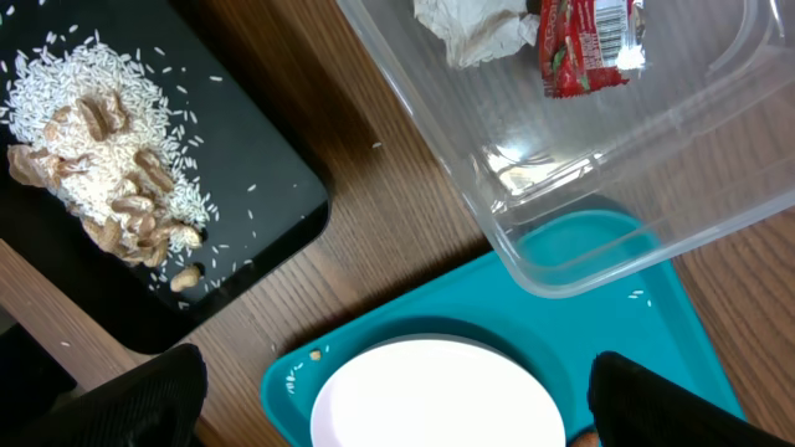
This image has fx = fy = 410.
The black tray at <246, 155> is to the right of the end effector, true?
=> no
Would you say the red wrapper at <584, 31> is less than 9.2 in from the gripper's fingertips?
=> yes
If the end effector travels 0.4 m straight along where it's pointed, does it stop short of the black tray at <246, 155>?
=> no
